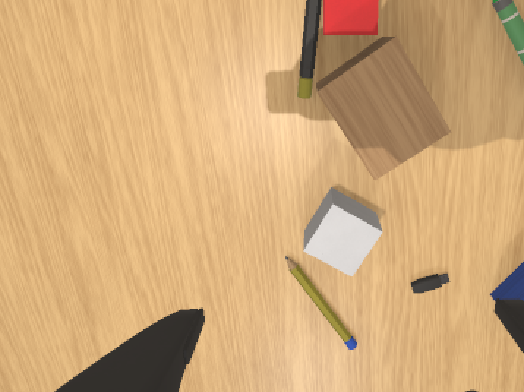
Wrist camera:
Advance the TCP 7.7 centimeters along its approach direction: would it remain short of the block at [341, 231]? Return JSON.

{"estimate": true}

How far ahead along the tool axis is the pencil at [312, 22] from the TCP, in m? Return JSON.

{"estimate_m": 0.21}

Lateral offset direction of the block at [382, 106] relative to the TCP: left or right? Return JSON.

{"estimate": "right"}

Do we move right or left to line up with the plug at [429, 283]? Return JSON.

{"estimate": "right"}

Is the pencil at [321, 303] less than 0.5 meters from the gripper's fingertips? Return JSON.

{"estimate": true}

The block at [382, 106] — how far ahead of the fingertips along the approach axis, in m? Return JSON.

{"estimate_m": 0.16}

